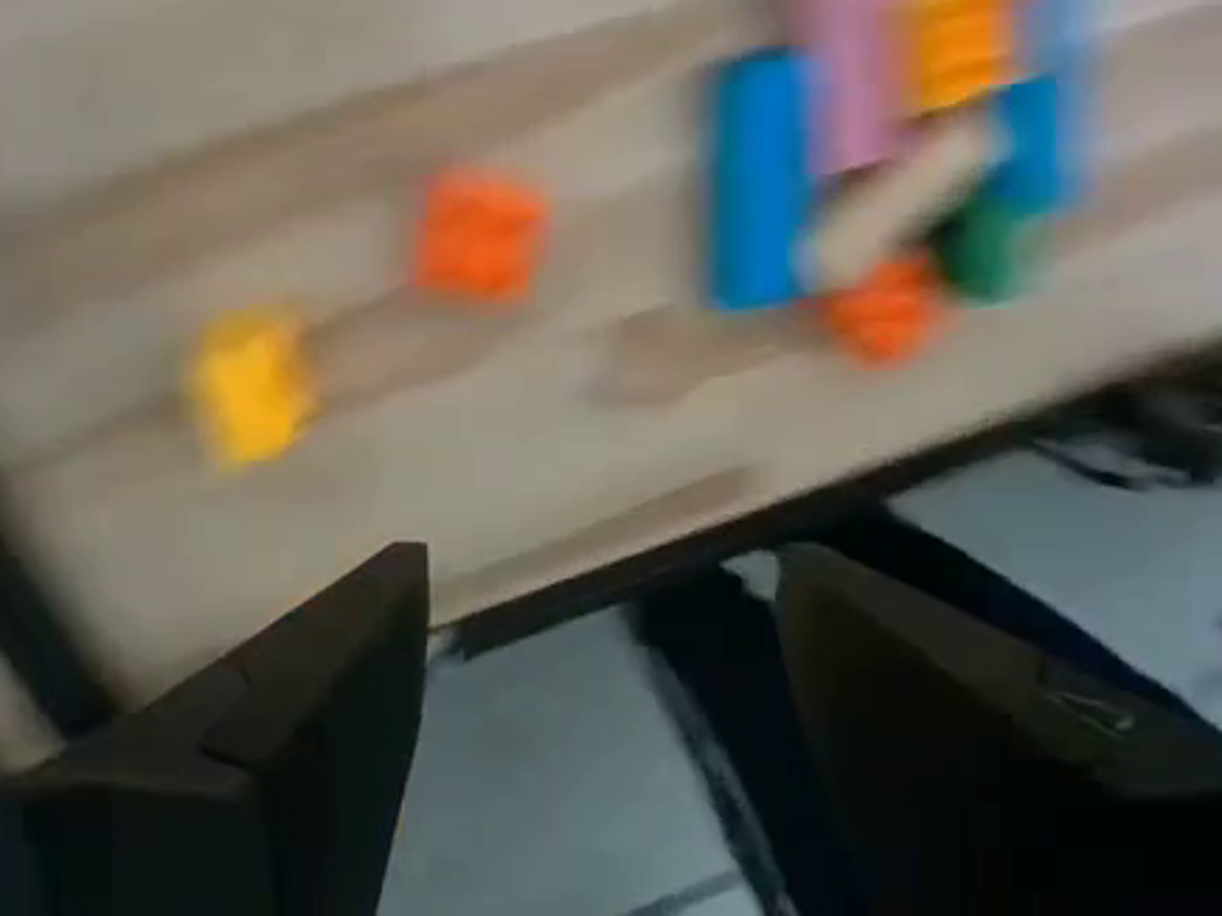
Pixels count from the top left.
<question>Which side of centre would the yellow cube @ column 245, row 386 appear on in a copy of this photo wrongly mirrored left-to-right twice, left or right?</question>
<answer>Left</answer>
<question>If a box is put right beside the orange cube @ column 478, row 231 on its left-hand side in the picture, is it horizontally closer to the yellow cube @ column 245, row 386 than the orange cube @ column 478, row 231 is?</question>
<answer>Yes</answer>
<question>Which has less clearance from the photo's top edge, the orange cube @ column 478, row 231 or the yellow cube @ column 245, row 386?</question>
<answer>The orange cube</answer>
